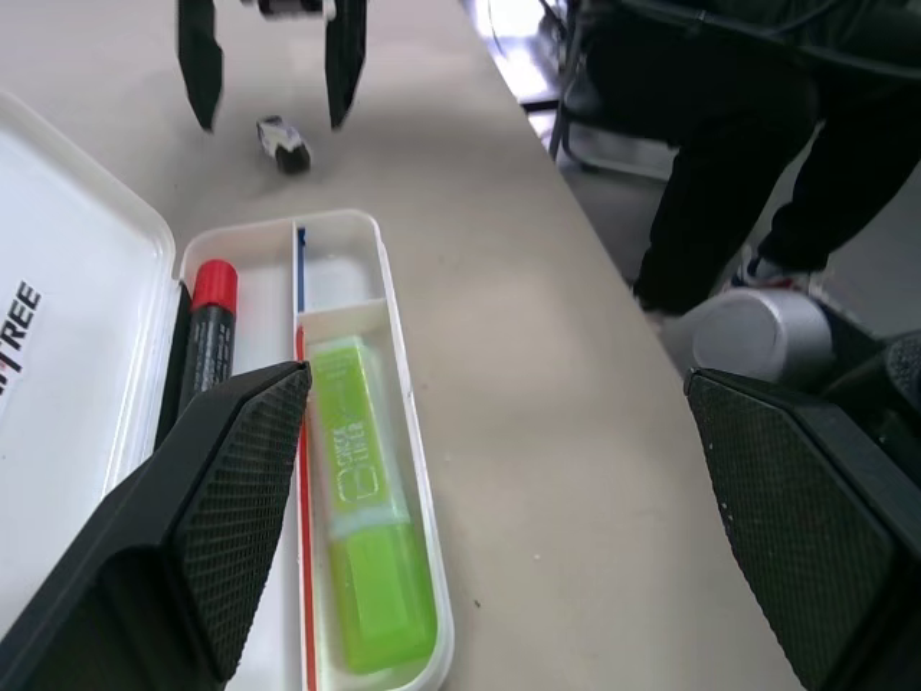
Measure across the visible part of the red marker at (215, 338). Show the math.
True size ≈ 1.6 cm
Edge pixels: (189, 335), (233, 341)
Size in the image = √((233 − 189)² + (341 − 335)²) = 44 px
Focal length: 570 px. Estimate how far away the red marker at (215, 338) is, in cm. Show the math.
Depth = focal length × true size ÷ size in the image = 570 × 1.6 ÷ 44 = 20.7 cm
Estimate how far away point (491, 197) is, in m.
0.288
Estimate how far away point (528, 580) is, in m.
0.170
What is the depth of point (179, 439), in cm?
6.8
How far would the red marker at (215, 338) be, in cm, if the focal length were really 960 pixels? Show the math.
Depth = focal length × true size ÷ size in the image = 960 × 1.6 ÷ 44 = 34.9 cm
